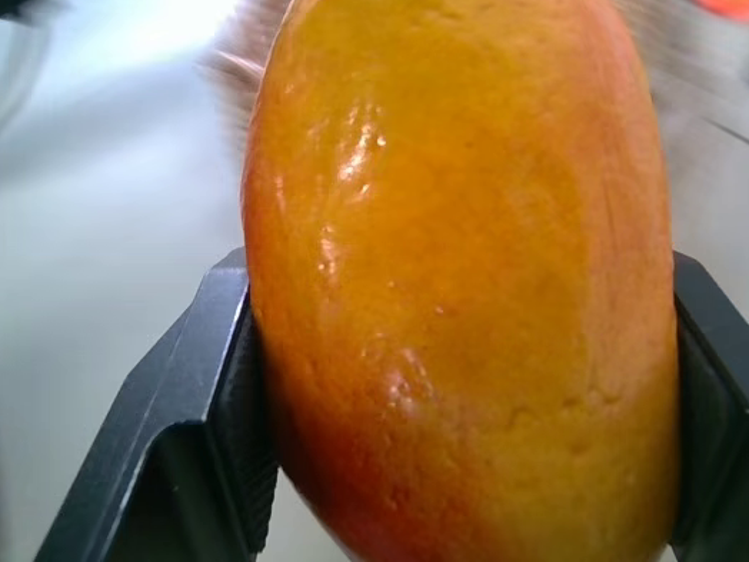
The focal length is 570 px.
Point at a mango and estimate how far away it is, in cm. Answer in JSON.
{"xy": [462, 233], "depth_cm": 5.6}
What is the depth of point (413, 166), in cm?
5.7
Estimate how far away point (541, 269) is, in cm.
5.6
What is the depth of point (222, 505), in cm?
6.0
